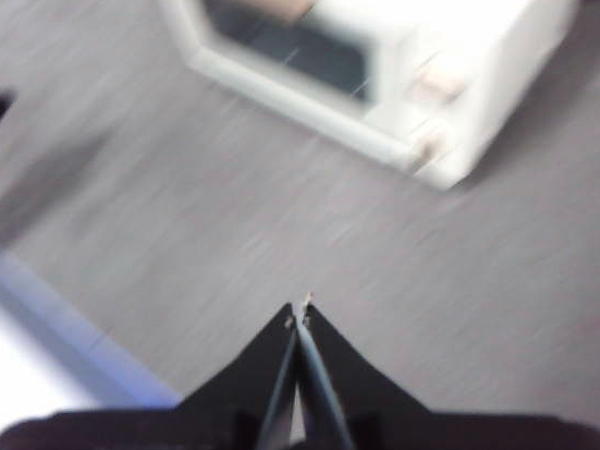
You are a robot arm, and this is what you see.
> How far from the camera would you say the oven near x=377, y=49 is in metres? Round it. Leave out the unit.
0.39
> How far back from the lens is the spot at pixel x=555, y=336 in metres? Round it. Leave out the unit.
0.42
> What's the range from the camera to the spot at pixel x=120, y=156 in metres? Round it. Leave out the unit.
0.59
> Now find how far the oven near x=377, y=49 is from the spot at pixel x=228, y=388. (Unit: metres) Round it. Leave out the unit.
0.35
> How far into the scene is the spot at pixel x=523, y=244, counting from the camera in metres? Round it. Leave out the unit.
0.46
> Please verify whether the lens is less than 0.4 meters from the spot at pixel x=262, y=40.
No
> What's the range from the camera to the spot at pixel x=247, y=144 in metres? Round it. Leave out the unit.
0.57
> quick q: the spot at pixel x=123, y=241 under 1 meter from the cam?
Yes
